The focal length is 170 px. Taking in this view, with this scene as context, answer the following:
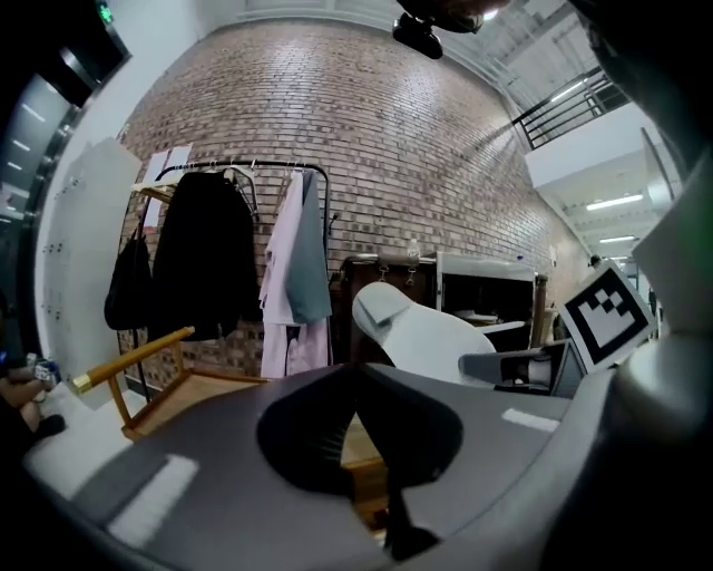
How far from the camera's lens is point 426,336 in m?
0.222

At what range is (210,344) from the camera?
0.780 meters

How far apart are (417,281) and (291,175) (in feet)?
1.968

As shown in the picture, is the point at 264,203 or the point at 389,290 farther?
the point at 264,203

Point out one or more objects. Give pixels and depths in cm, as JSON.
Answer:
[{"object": "slipper", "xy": [422, 335], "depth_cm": 22.6}]

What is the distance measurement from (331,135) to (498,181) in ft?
5.934

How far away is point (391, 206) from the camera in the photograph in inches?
40.96

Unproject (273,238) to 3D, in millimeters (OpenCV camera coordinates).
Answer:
(-265, -141, 500)

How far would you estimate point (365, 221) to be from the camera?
3.280ft

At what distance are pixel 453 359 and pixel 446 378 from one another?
0.083 ft

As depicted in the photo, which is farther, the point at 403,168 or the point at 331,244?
the point at 403,168

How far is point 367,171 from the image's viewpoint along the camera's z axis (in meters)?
1.003

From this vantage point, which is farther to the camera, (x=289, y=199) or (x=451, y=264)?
(x=451, y=264)

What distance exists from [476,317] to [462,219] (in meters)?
0.844

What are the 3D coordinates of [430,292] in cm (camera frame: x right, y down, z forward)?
(28.1, 4.1, 60.3)

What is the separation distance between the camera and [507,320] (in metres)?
0.736

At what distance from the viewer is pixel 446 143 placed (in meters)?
1.188

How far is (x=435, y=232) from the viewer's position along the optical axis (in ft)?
3.671
